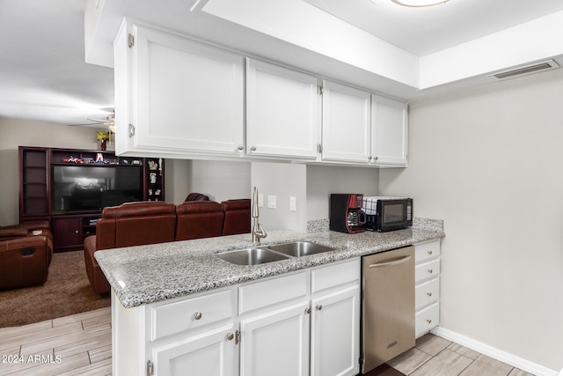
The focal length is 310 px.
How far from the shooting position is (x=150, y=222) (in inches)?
134

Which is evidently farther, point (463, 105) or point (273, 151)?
point (463, 105)

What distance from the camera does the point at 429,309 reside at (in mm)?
2596

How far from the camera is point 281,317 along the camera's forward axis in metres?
1.61

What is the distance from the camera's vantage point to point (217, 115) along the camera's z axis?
1797 mm

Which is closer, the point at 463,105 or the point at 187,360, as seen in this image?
the point at 187,360

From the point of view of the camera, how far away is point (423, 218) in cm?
288

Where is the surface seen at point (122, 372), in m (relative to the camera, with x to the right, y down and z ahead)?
(-0.79, 0.91, 1.55)

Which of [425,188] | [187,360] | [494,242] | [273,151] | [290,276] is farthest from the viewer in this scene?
[425,188]

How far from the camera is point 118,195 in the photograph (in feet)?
22.3

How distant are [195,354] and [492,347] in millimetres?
2318

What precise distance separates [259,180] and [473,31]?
2020mm

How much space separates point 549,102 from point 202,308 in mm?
2571

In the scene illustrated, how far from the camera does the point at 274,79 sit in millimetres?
2021

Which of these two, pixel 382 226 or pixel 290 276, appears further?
pixel 382 226

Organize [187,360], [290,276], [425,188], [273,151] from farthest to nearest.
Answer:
[425,188], [273,151], [290,276], [187,360]

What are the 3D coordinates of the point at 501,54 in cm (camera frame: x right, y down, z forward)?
(150, -91, 213)

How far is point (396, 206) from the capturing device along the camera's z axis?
2711 mm

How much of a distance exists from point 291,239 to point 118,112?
136 cm

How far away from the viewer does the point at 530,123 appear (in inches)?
88.0

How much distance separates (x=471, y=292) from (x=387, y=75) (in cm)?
186

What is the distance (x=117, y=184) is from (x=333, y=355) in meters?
6.34

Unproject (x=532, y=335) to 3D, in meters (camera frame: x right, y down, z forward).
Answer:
(1.78, 1.05, 2.21)
